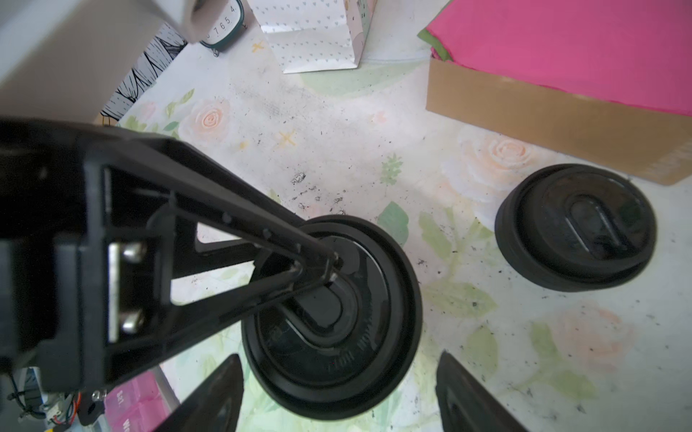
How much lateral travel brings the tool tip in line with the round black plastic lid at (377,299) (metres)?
right: 0.015 metres
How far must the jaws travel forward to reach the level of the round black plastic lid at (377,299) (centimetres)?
1.7 centimetres
